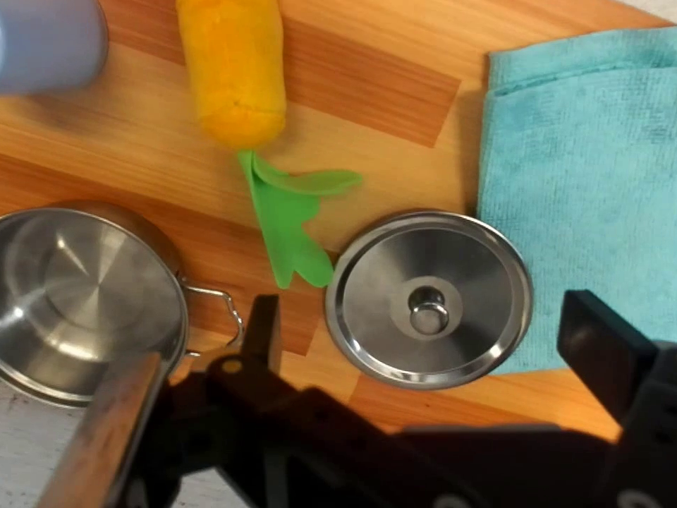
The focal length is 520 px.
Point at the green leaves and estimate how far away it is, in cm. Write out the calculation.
Location: (286, 226)
Endpoints: (276, 281), (297, 177)
Size in pixels = √((297 − 276)² + (281 − 177)²) = 106 px
Real size ≈ 4.6 cm
Distance from the camera = focal length × real size ÷ size in pixels = 520 × 4.6 ÷ 106 = 22.6 cm
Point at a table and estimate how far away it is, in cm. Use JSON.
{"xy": [371, 50], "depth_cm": 21.0}
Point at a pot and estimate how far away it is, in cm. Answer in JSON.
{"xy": [70, 303], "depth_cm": 25.1}
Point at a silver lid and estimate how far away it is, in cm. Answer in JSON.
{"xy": [430, 299], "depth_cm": 24.8}
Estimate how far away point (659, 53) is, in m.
0.203
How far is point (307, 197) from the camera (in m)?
0.231
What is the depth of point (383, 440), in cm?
8.3
